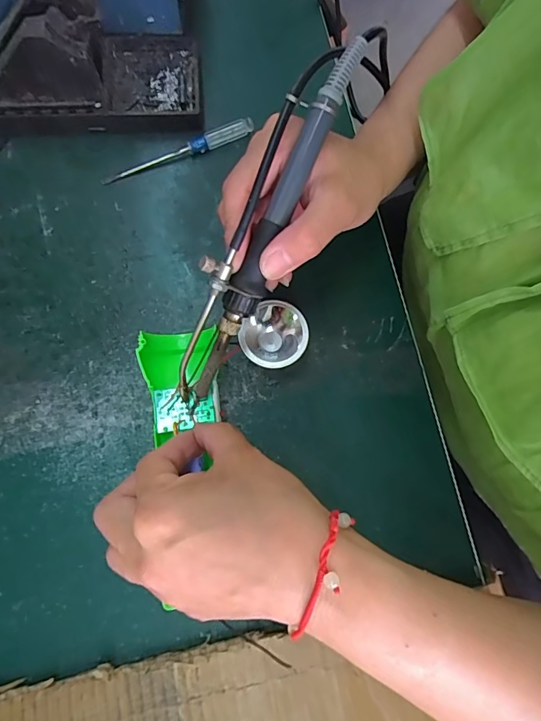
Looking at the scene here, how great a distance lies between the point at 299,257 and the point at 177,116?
0.186m

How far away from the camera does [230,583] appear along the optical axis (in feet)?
0.600

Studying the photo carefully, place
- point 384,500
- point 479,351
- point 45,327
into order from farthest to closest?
point 45,327, point 384,500, point 479,351

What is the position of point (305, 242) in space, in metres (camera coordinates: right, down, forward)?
(0.018, -0.062, 0.223)

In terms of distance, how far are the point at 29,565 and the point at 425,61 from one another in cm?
42.8

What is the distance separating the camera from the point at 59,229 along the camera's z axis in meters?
0.322

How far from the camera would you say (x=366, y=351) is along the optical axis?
0.312 meters

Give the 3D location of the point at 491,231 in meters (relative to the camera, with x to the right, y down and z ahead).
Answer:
(0.112, -0.066, 0.220)

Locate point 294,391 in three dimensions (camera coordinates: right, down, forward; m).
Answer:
(0.016, 0.021, 0.303)

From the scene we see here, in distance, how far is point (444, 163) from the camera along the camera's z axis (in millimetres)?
251

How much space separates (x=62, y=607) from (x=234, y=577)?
0.158m

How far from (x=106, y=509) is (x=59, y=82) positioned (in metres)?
0.294

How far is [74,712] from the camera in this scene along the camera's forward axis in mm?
254

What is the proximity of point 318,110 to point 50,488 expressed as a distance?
10.88 inches

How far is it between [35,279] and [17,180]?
8.5cm

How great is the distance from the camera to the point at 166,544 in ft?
0.597

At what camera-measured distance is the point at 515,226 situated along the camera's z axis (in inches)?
8.16

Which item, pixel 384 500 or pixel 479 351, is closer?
pixel 479 351

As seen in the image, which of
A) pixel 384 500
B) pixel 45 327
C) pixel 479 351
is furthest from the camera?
pixel 45 327

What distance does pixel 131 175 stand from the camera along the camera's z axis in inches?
12.98

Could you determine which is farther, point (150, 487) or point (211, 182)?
point (211, 182)

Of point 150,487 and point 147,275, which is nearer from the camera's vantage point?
point 150,487

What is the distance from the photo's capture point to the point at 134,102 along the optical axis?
1.106ft
